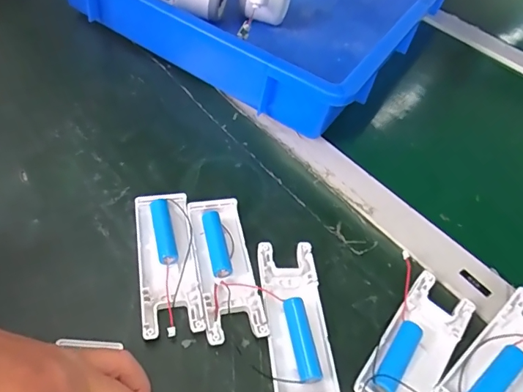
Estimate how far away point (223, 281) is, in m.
0.304
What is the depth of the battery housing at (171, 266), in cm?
30.6
